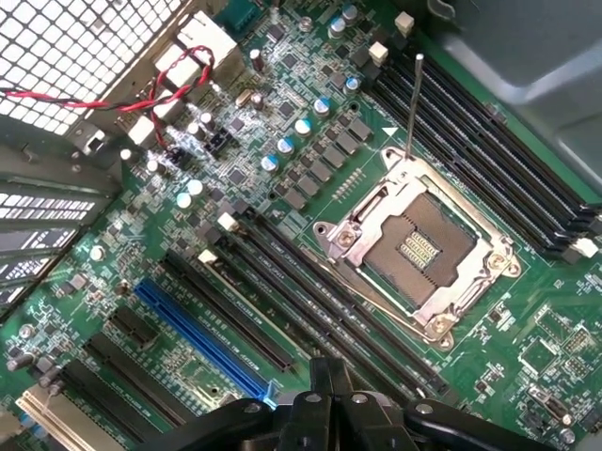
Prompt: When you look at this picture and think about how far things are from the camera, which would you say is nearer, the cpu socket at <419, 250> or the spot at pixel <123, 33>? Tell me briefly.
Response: The spot at pixel <123, 33> is closer to the camera.

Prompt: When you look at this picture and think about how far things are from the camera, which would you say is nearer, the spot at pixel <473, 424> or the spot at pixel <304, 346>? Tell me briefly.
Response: The spot at pixel <473, 424> is closer to the camera.

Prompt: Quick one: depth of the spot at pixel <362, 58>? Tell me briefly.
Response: 19.9 centimeters or so.

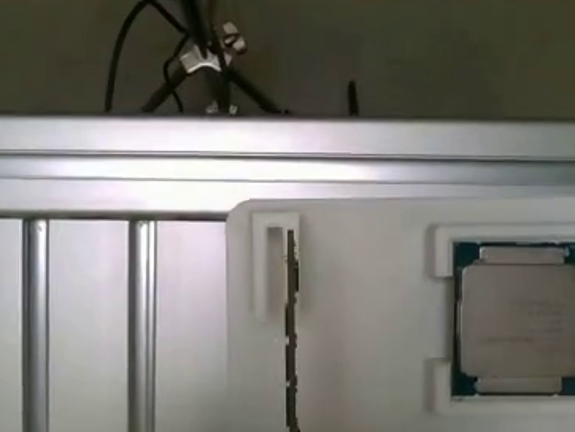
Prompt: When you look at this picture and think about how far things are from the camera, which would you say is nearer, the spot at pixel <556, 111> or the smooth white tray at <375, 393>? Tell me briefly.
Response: The smooth white tray at <375, 393> is closer to the camera.

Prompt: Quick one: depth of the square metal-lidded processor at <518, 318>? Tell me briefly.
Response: 21.1 centimeters or so.

